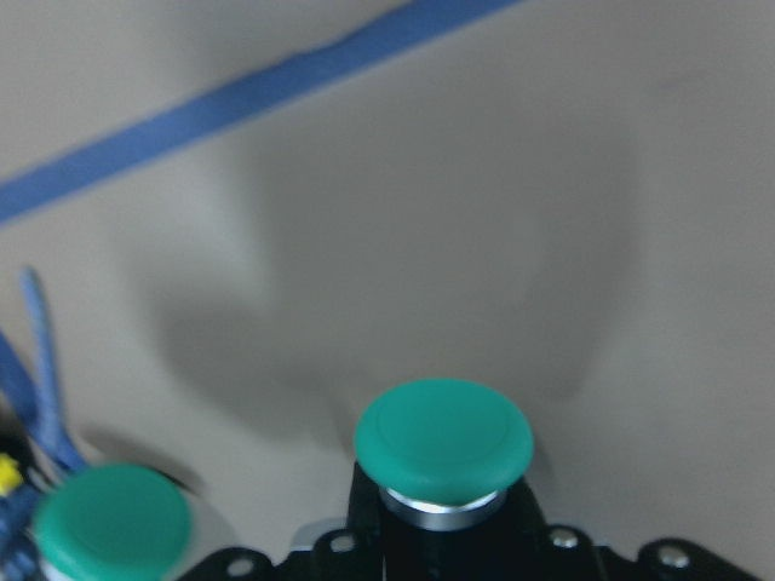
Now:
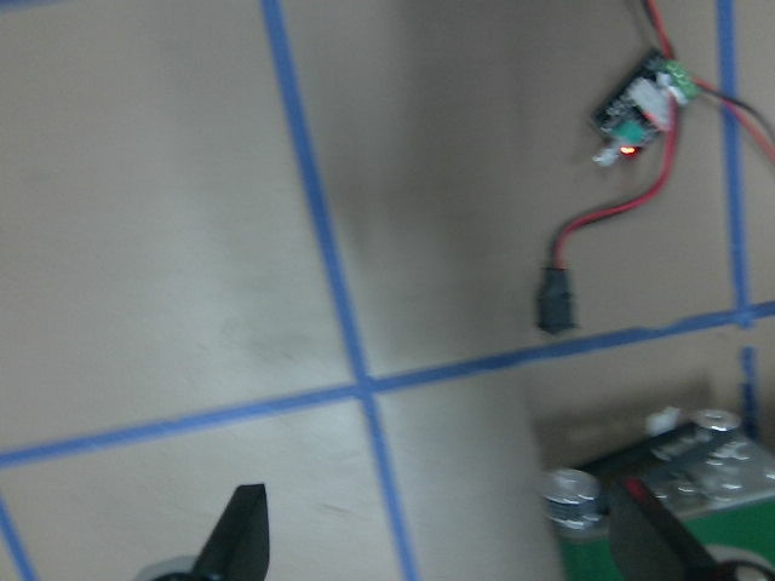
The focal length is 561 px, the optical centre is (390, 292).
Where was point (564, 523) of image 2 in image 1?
out of view
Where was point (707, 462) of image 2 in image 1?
out of view
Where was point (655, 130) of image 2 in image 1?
out of view
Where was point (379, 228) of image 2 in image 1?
out of view
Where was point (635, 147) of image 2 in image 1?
out of view
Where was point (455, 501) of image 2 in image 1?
out of view
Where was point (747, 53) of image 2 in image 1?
out of view
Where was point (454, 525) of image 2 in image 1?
out of view
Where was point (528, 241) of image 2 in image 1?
out of view
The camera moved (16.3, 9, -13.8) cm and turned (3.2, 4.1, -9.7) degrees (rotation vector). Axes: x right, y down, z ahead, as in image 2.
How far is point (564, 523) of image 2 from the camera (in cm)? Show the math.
Match in image 1: out of view, so can't triangulate
Depth by eye: about 29.2 cm
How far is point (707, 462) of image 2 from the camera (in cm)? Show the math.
Match in image 1: out of view, so can't triangulate
Depth by eye: about 31.9 cm
